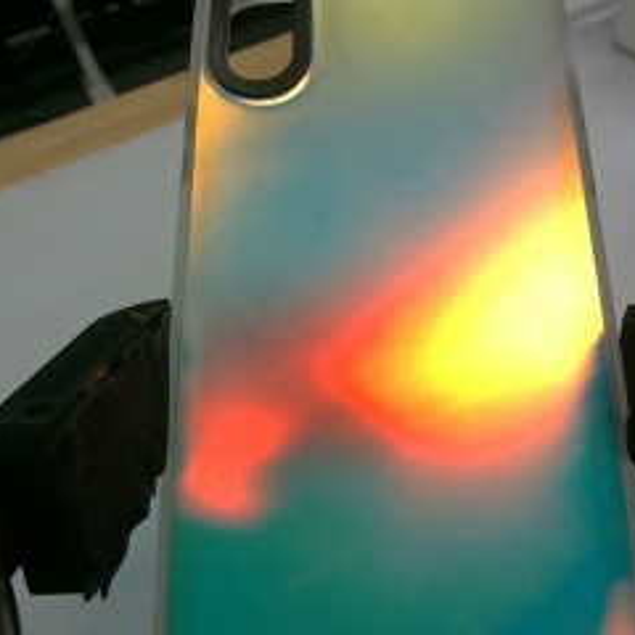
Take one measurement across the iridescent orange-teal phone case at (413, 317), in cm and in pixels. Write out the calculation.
Actual size ≈ 6.7 cm
Opposite edges: (175, 317), (604, 317)
Size in pixels = 604 − 175 = 429 px
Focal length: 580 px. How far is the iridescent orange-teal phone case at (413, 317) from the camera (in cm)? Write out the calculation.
Distance = focal length × actual size ÷ size in pixels = 580 × 6.7 ÷ 429 = 9.1 cm
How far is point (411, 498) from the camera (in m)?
0.084
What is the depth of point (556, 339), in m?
0.088
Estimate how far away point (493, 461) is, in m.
0.085
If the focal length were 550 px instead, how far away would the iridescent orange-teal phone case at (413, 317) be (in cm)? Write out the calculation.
Distance = focal length × actual size ÷ size in pixels = 550 × 6.7 ÷ 429 = 8.6 cm
